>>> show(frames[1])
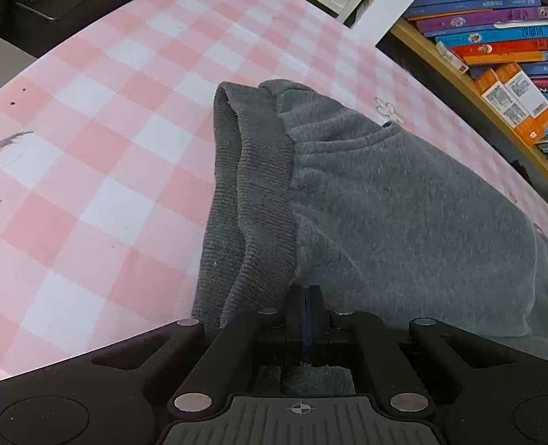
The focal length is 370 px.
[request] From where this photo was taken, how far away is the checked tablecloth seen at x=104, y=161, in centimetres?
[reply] Roughly 15.4 centimetres.
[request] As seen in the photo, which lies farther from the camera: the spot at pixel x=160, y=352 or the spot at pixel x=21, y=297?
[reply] Farther: the spot at pixel x=21, y=297
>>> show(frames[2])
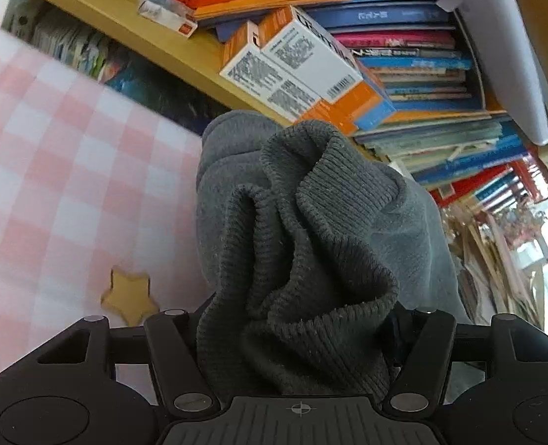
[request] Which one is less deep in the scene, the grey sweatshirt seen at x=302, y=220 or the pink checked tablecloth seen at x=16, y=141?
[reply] The grey sweatshirt is closest.
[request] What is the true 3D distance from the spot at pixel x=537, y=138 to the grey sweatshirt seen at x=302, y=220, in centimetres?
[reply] Around 35.1 centimetres.
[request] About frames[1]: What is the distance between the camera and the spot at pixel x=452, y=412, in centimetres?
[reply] It's about 5.3 centimetres away.
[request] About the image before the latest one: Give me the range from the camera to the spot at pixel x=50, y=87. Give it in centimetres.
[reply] 15.6 centimetres, roughly.
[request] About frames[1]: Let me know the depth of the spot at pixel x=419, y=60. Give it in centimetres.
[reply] Roughly 46.8 centimetres from the viewpoint.
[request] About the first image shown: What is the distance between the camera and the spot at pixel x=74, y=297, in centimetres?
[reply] The depth is 12.0 centimetres.
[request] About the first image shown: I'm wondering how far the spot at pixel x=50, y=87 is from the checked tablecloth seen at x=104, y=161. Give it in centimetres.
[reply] Looks like 5.6 centimetres.
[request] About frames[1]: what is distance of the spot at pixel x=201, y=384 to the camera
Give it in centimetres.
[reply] 6.8 centimetres.
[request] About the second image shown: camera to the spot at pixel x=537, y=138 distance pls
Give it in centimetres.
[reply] The camera is 31.0 centimetres from the spot at pixel x=537, y=138.
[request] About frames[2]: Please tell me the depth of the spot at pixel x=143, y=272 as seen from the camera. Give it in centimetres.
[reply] About 19.9 centimetres from the camera.
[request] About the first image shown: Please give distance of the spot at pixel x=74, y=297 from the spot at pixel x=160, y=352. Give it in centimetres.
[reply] Around 6.1 centimetres, point to point.
